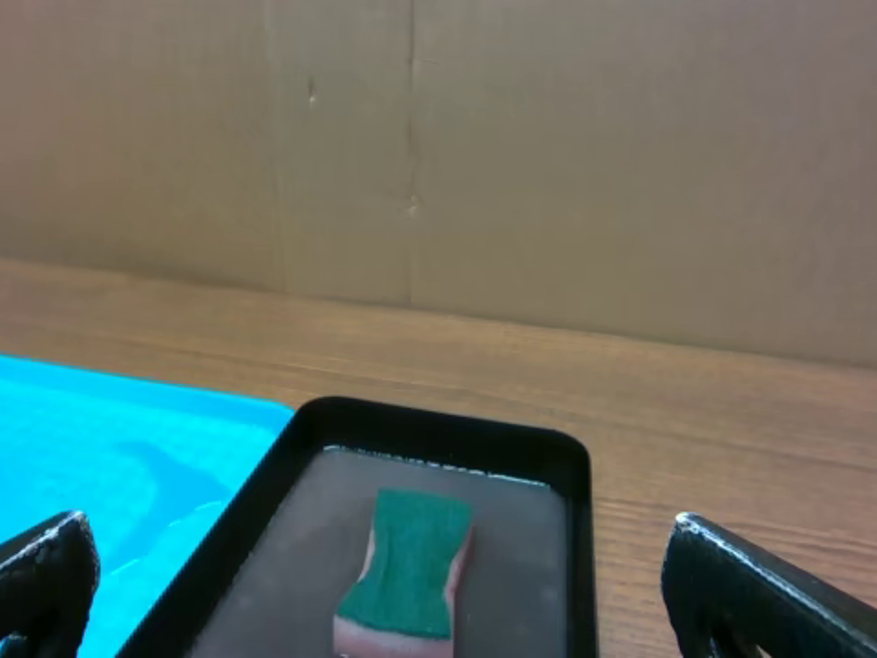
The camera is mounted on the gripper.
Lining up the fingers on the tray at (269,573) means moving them 0.059 metres to the left and 0.181 metres down.
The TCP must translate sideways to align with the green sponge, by 0.008 metres to the right.
